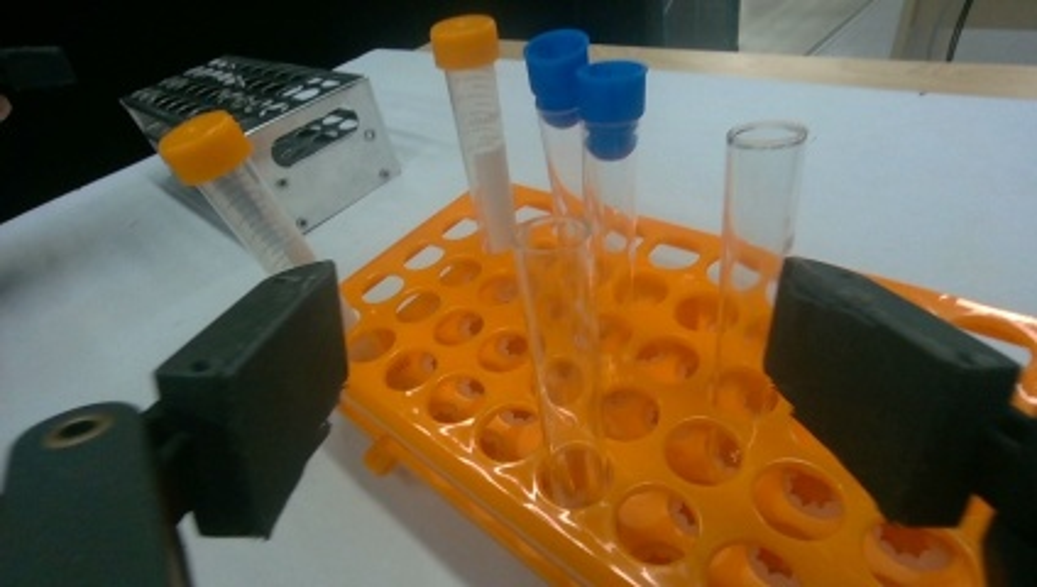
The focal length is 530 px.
Taking horizontal pixel position as a number rising toward the right, does the orange-capped tube located at (465,47) score lower than the orange cap located at (204,147)? No.
If a detector's box for the orange-capped tube located at (465,47) landed squarely on the orange cap located at (204,147), is the box displaced to the right or left of where it belongs? Left.
Trimming the image from the top edge downward, which of the orange cap located at (204,147) or the orange-capped tube located at (465,47) stays visible longer? The orange cap.
